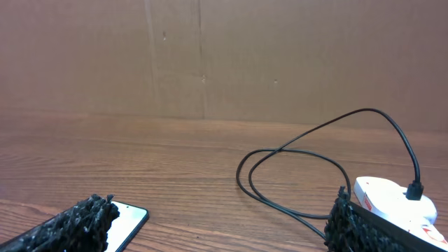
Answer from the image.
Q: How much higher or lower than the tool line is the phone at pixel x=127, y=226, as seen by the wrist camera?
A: 0.186 m down
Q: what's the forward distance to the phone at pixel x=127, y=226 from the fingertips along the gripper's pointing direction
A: ~0.152 m
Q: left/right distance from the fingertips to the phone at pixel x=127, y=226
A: 0.132 m left
